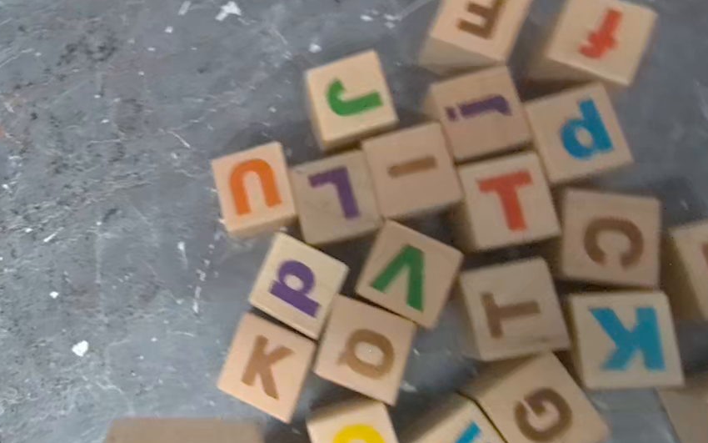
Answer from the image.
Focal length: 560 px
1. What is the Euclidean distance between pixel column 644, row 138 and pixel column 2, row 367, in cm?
Around 29.5 cm.
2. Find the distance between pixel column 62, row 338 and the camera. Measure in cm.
23.8 cm from the camera.
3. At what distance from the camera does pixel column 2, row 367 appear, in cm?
Close to 23.4 cm.
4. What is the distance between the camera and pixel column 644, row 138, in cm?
Maybe 27.1 cm.
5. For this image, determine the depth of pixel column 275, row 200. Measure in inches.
Roughly 8.9 in.
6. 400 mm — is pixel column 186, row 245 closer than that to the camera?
yes
